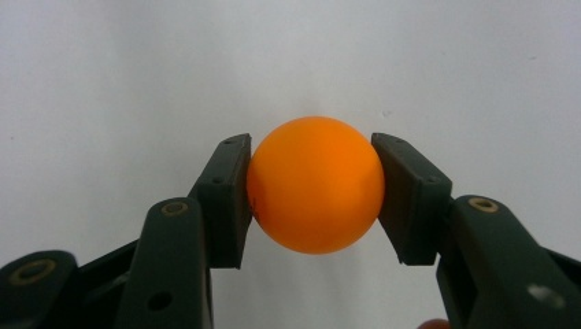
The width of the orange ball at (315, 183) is 39mm.
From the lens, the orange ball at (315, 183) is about 77mm away.
